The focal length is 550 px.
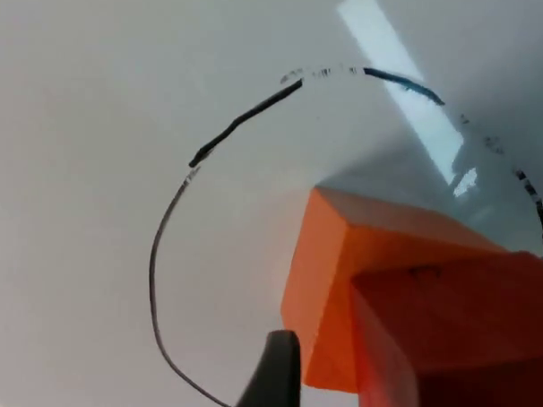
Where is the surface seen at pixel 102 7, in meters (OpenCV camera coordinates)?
(-0.052, -0.060, 0.171)

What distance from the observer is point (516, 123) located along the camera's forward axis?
0.192 meters

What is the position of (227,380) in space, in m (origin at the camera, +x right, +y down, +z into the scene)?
(-0.017, 0.067, 0.206)

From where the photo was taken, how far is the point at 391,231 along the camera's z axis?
14.0cm

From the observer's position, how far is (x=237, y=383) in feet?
0.679

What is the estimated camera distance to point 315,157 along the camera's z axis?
187 millimetres

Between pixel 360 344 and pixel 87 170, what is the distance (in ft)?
0.344

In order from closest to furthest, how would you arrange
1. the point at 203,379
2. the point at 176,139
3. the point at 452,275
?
the point at 452,275 → the point at 176,139 → the point at 203,379

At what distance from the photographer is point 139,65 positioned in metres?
0.176

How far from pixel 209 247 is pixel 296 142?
48 millimetres

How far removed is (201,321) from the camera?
0.199 meters

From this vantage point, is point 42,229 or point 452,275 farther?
point 42,229

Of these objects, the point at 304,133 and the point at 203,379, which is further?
the point at 203,379

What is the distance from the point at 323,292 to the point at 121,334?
0.288ft

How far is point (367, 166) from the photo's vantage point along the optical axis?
19.0 cm

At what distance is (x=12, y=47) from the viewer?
0.564 feet

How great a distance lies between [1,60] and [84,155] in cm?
3.7

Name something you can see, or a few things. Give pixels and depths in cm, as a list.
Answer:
- red cube [468,342]: 10.6 cm
- orange cube [338,273]: 14.2 cm
